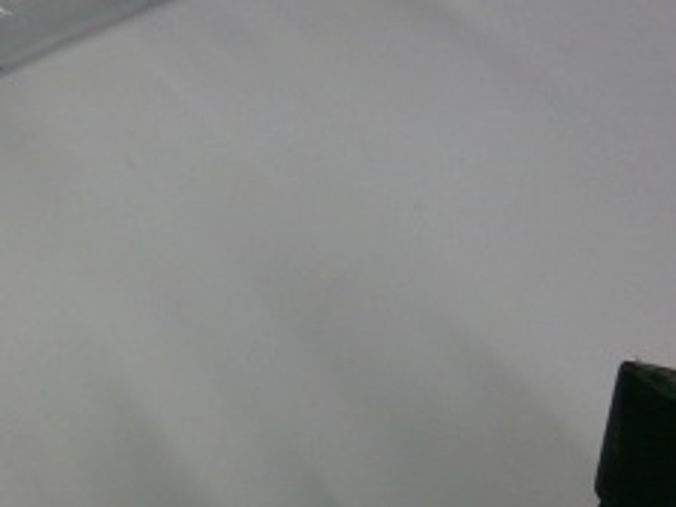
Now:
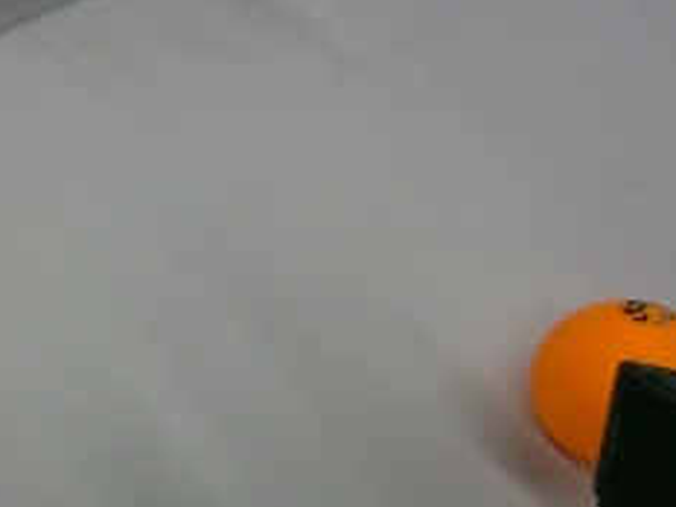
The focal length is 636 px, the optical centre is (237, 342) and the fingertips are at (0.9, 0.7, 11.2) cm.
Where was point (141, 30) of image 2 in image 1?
[276, 20]
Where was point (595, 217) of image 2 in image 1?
out of view
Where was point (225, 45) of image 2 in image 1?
[369, 41]
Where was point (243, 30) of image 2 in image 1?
[387, 25]
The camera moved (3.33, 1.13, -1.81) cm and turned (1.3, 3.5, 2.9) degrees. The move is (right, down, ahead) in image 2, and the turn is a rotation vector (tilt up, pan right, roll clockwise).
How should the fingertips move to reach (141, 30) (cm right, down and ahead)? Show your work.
Same point in image 1: (276, 20)
Lens distortion: small
With the camera's turn undone = (276, 20) rotated by (-1.3, -3.5, -2.9) degrees = (221, 38)
Disparity in x = 221 − 141 = 80 px
Pixels from centre = 221 − 237 = -16 px
Depth = (focal length × move right − pixels from centre × move ahead) ÷ disparity = (636 × 3.33 − (-16) × (-1.81)) ÷ 80 = (2117.88 − 28.96) ÷ 80 = 2088.92 ÷ 80 = 26.1 cm
Right of the camera = (x − centre x) × depth ÷ focal length = (141 − 237) × 26.1 ÷ 636 = -3.9 cm
Down from the camera = (y − centre y) × depth ÷ focal length = (30 − 342) × 26.1 ÷ 636 = -12.8 cm
Offset = (right, down, depth) − fingertips = (-3.9, -12.8, 26.1) − (0.9, 0.7, 11.2) = (-4.8, -13.5, 14.9) cm
Between the fingers? no
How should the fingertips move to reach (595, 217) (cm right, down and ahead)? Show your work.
Same point in image 1: out of view, so can't triangulate
Depth by eye ≈ 20.4 cm
Right of the camera = (x − centre x) × depth ÷ focal length = (595 − 237) × 20.4 ÷ 636 = 11.5 cm
Down from the camera = (y − centre y) × depth ÷ focal length = (217 − 342) × 20.4 ÷ 636 = -4.0 cm
Offset = (right, down, depth) − fingertips = (11.5, -4.0, 20.4) − (0.9, 0.7, 11.2) = (10.6, -4.7, 9.2) cm
Between the fingers? no
